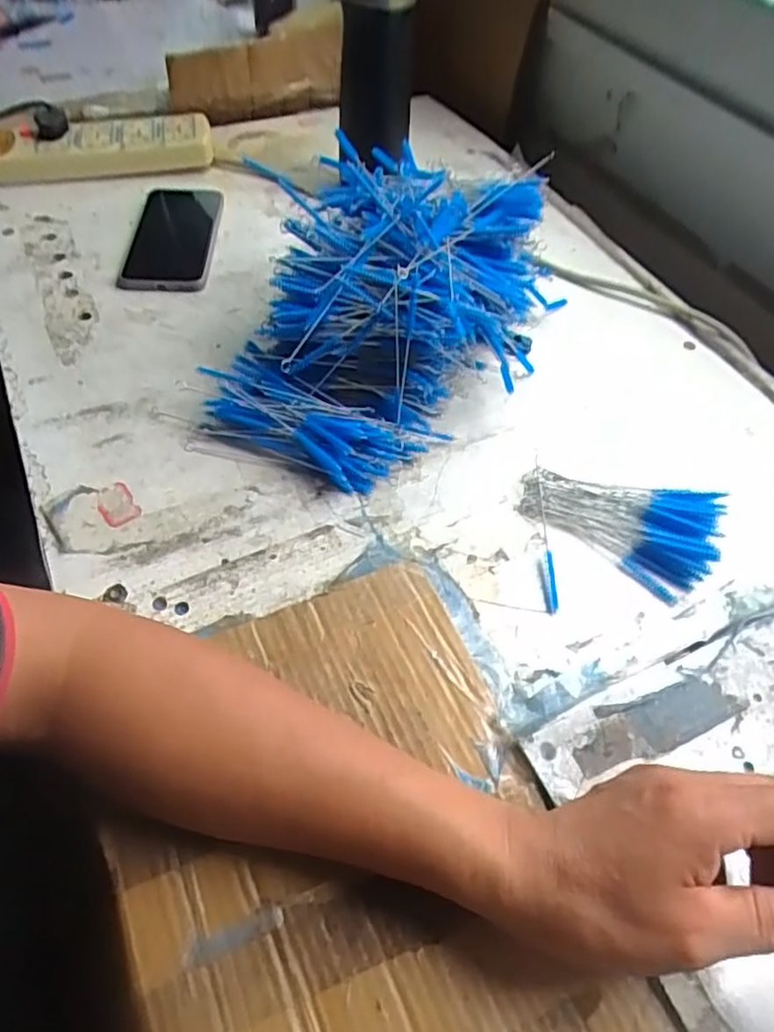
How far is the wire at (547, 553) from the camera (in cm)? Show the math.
Endpoints: (535, 460), (556, 615)
Actual span ~ 10.9 cm
Span in pixels = sqrt((556 - 535)**2 + (615 - 460)**2) = 156 px
Focal length ~ 650 px
Distance = focal length * actual span / span in pixels = 650 * 10.9 / 156 = 45.4 cm
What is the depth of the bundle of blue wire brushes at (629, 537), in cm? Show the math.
Endpoints: (518, 509), (721, 535)
Actual span ~ 14.4 cm
Span in pixels = sqrt((721 - 518)**2 + (535 - 509)**2) = 205 px
Distance = focal length * actual span / span in pixels = 650 * 14.4 / 205 = 45.7 cm
